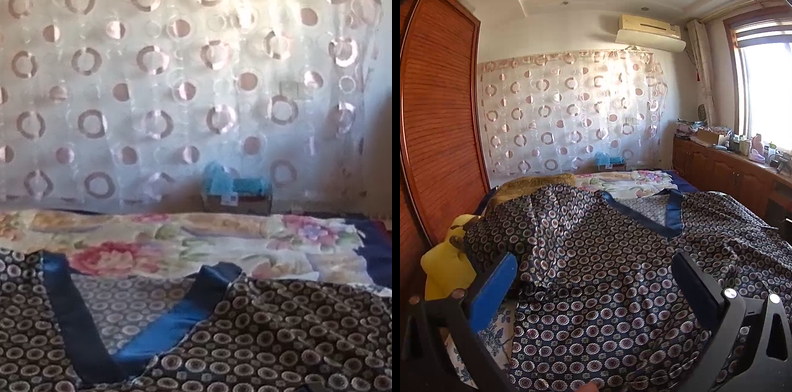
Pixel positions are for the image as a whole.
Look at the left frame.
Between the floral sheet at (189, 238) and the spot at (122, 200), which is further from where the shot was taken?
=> spot at (122, 200)
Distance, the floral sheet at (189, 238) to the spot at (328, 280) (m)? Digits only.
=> 0.461
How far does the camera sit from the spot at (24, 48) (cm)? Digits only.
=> 200.4
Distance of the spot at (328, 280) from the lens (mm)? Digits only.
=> 1084
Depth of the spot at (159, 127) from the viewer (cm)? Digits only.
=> 212.5
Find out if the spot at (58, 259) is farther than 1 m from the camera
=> no
